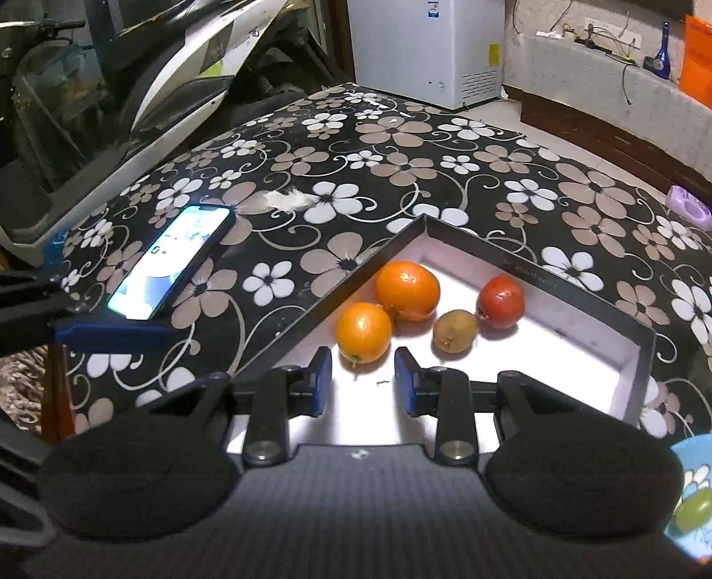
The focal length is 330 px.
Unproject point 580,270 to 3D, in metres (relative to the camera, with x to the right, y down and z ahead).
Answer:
(0.178, -0.003, 0.225)

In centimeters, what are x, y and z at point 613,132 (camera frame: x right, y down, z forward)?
(117.4, -66.1, 109.3)

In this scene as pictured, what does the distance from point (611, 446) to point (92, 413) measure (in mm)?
296

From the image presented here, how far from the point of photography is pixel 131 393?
187 millimetres

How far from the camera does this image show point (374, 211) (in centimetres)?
29.6

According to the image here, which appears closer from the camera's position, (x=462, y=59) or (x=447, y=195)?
(x=447, y=195)

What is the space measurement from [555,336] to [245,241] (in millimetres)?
261

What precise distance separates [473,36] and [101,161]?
179.0 centimetres

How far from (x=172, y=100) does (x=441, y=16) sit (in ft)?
4.236

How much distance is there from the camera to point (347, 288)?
189mm

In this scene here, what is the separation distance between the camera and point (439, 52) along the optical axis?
138.1 centimetres

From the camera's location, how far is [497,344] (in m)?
0.189

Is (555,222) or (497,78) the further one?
(497,78)

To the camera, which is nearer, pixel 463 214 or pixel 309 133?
pixel 463 214

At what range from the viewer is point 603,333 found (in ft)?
0.527

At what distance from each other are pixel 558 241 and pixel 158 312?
0.340 m

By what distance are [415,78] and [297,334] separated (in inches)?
73.18

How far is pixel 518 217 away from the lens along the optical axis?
27.5 cm

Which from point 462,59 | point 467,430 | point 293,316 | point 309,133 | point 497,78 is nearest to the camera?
point 467,430

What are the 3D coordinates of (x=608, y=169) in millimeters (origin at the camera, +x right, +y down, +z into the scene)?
(1149, -487, 1161)

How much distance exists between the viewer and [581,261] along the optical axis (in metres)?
0.231

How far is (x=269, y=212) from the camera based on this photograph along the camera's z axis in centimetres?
31.3

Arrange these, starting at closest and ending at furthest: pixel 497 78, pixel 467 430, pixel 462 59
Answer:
1. pixel 467 430
2. pixel 462 59
3. pixel 497 78
